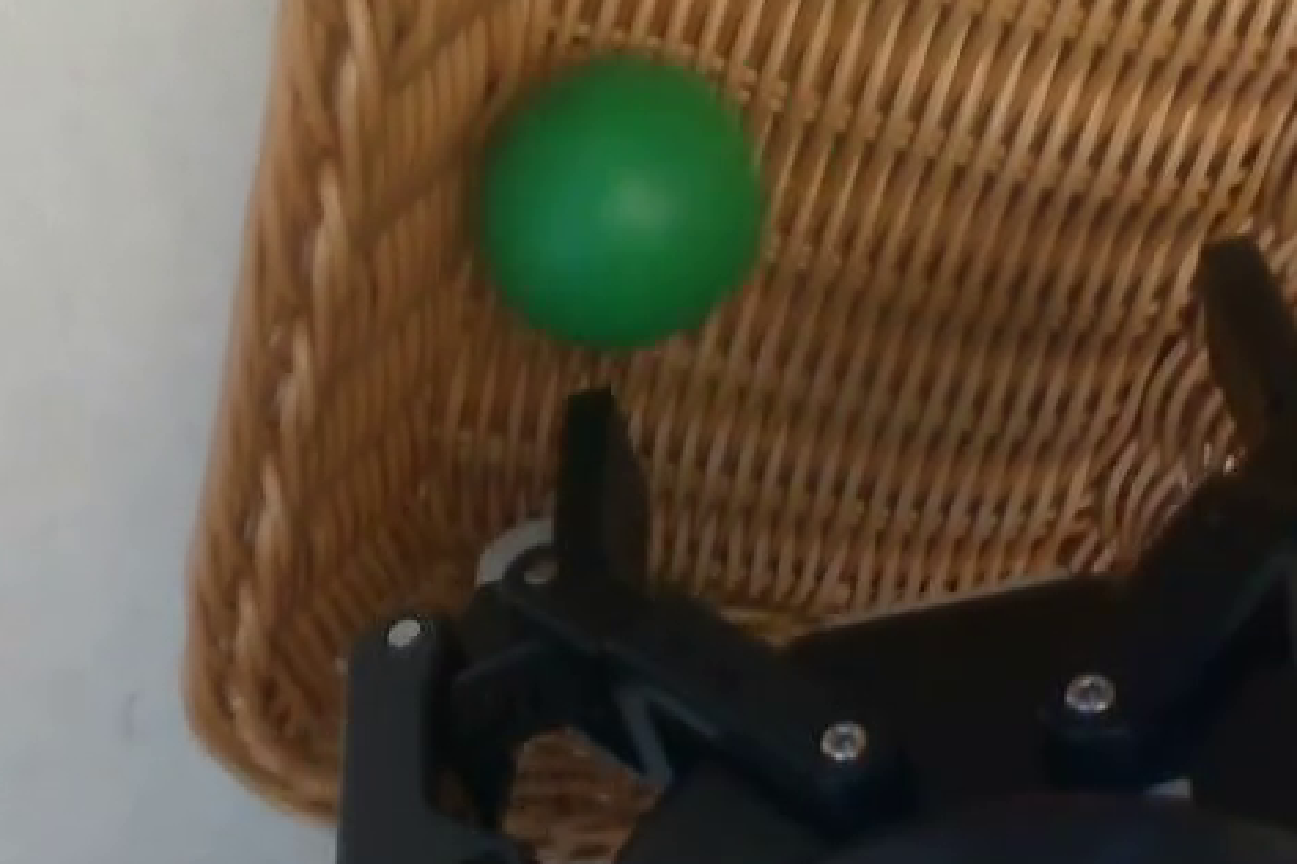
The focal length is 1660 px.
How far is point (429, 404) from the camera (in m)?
0.303
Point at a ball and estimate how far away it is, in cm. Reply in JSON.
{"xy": [621, 196], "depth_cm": 24.9}
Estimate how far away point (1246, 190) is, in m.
0.299
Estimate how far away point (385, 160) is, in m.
0.232
